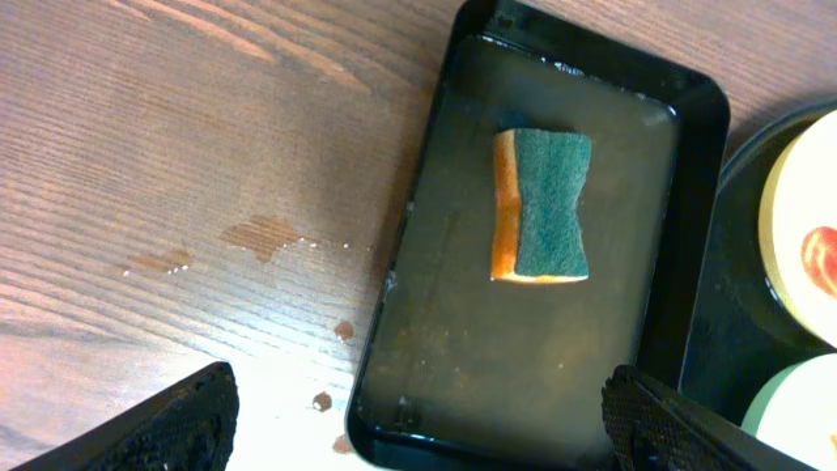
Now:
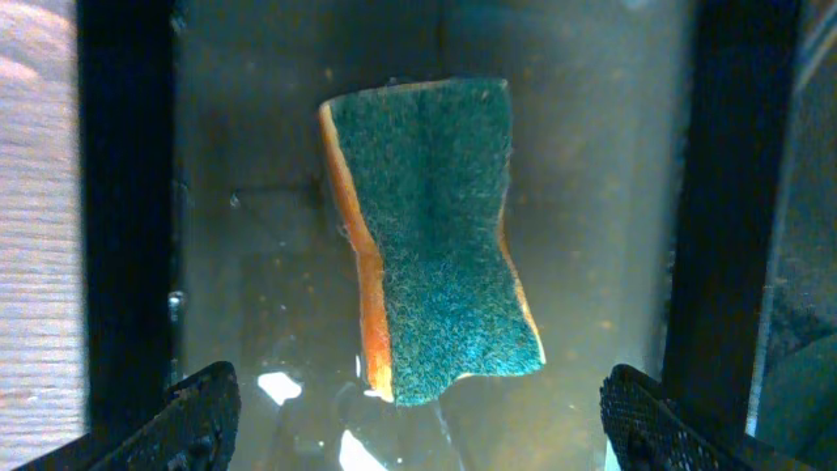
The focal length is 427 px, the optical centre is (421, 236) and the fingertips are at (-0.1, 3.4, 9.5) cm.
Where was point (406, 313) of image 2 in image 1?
[530, 229]
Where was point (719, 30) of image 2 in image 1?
[686, 150]
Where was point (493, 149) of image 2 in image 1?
[580, 166]
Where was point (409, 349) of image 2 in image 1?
[529, 246]
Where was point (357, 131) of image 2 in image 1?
[525, 143]
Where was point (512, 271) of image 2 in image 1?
[578, 225]
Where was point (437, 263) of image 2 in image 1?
[546, 211]
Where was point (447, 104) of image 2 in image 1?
[564, 141]
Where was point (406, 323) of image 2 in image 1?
[529, 234]
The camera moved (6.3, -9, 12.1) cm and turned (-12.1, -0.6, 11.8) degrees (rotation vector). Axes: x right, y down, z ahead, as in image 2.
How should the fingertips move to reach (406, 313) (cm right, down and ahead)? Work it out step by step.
In image 1: (530, 229)
Lens distortion: small
Without the rotation = (530, 229) rotated by (12.1, 0.6, -11.8) degrees = (525, 114)
Disparity in y = 114 − 313 = -199 px
Pixels from centre = 114 − 236 = -122 px
Depth = (focal length × move down − pixels from centre × move ahead) ÷ disparity = (427 × (-9) − (-122) × 12.1) ÷ (-199) = (-3843 − (-1476.2)) ÷ (-199) = -2366.8 ÷ (-199) = 11.9 cm
Right of the camera = (x − centre x) × depth ÷ focal length = (406 − 421) × 11.9 ÷ 427 = -0.4 cm
Down from the camera = (y − centre y) × depth ÷ focal length = (313 − 236) × 11.9 ÷ 427 = 2.1 cm
Offset = (right, down, depth) − fingertips = (-0.4, 2.1, 11.9) − (-0.1, 3.4, 9.5) = (-0.3, -1.3, 2.4) cm
Would closing now pinch that exact spot? no
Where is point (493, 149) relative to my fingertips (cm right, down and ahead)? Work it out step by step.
In image 1: (580, 166)
Lens distortion: small
Without the rotation = (580, 166) rotated by (12.1, 0.6, -11.8) degrees = (568, 34)
Disparity in y = 34 − 149 = -115 px
Pixels from centre = 34 − 236 = -202 px
Depth = (focal length × move down − pixels from centre × move ahead) ÷ disparity = (427 × (-9) − (-202) × 12.1) ÷ (-115) = (-3843 − (-2444.2)) ÷ (-115) = -1398.8 ÷ (-115) = 12.2 cm
Right of the camera = (x − centre x) × depth ÷ focal length = (493 − 421) × 12.2 ÷ 427 = 2.1 cm
Down from the camera = (y − centre y) × depth ÷ focal length = (149 − 236) × 12.2 ÷ 427 = -2.5 cm
Offset = (right, down, depth) − fingertips = (2.1, -2.5, 12.2) − (-0.1, 3.4, 9.5) = (2.2, -5.9, 2.7) cm
Would closing now pinch that exact spot? no
